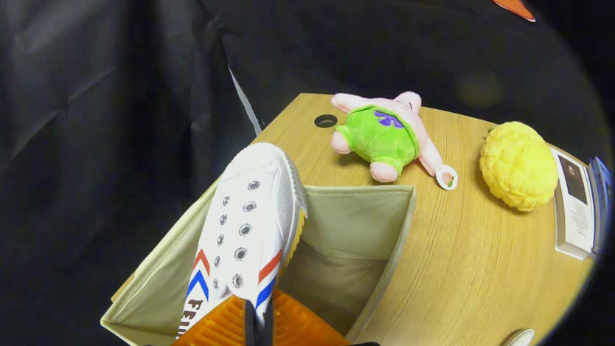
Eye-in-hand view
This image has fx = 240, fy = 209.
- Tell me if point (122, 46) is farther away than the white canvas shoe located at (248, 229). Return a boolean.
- True
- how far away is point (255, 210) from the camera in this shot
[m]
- 0.146 m
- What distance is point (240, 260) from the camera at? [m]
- 0.129 m
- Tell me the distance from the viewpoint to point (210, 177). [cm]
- 82.6 cm
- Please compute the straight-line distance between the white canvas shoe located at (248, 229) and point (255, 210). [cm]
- 1.4 cm
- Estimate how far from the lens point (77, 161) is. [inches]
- 16.2 in
